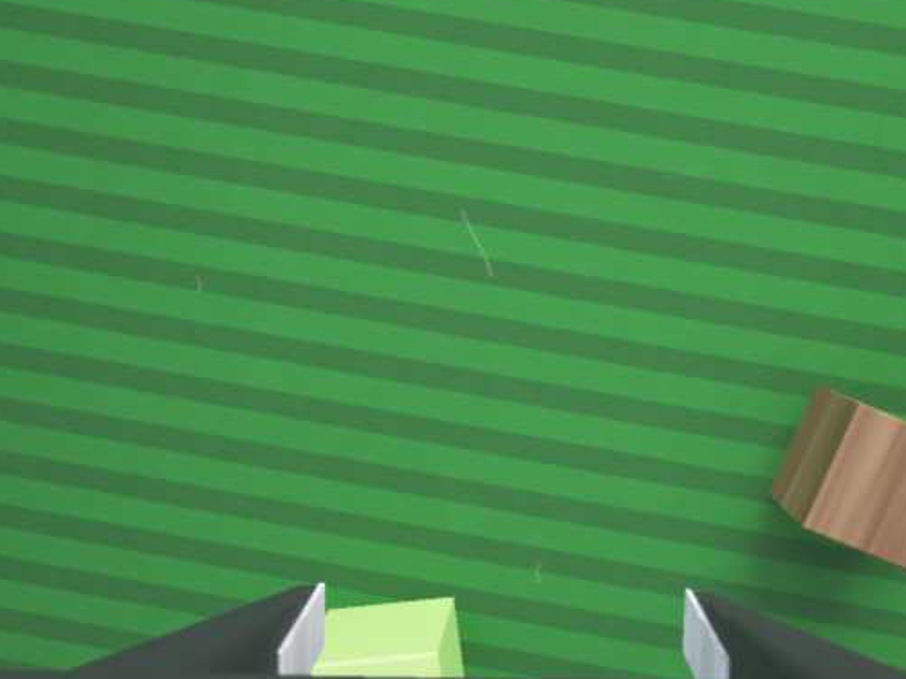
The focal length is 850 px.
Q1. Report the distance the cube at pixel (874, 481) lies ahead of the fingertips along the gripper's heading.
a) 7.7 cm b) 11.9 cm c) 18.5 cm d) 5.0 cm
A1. b)

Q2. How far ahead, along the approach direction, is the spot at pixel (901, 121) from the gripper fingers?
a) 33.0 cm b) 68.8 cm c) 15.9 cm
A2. c)

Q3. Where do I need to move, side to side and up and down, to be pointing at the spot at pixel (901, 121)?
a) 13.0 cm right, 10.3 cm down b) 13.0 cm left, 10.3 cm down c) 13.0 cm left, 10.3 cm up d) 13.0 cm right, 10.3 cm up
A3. d)

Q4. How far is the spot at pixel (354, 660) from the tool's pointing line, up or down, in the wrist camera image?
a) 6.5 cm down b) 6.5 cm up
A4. a)

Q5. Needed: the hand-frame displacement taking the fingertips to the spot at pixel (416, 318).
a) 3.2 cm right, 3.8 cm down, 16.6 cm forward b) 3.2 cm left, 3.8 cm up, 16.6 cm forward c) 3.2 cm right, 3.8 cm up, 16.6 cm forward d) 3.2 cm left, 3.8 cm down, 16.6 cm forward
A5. b)

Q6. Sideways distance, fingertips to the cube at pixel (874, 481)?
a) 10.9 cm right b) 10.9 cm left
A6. a)

